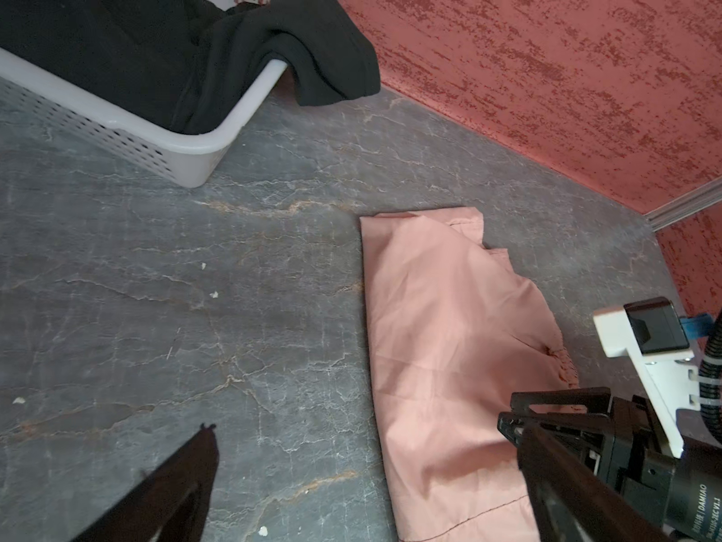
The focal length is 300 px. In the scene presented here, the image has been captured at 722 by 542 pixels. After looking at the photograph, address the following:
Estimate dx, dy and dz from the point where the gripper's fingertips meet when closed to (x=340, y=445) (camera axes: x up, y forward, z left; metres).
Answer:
(-0.098, 0.185, 0.020)

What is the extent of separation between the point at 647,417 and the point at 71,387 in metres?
0.426

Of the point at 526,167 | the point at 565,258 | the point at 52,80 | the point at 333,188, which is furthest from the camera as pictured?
the point at 526,167

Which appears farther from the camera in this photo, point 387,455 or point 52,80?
point 387,455

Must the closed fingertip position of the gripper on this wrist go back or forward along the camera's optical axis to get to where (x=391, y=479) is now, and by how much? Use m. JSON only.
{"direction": "forward", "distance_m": 0.166}

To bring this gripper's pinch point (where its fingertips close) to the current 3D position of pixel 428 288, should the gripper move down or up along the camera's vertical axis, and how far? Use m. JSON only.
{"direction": "up", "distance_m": 0.032}

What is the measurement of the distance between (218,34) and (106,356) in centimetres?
27.7

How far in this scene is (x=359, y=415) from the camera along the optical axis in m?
0.295

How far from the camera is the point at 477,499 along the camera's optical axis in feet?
0.860

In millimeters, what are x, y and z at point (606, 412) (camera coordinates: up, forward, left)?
(-111, 252, -207)

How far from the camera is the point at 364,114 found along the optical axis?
1.532 ft

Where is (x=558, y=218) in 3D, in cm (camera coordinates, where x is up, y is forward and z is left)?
(9.2, 56.3, -37.3)

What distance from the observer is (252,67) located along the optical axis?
0.284 metres

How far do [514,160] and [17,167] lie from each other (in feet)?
2.234

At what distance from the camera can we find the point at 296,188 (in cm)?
36.7

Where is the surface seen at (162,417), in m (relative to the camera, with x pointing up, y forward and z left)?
(-0.105, 0.240, 0.153)

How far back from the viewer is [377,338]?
0.307 m

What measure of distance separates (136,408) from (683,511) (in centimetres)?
37.7

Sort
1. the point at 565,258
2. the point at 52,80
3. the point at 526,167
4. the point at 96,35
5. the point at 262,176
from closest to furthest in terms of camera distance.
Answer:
the point at 52,80 < the point at 96,35 < the point at 262,176 < the point at 565,258 < the point at 526,167

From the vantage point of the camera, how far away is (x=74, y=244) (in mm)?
261

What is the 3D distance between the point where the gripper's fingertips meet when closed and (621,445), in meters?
0.203

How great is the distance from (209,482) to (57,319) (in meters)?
0.238

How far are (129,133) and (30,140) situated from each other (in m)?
0.159

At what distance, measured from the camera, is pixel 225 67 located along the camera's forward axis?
0.937 feet

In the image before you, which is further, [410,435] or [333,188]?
[333,188]

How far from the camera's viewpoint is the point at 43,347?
230 mm

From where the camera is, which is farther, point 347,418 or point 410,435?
point 347,418
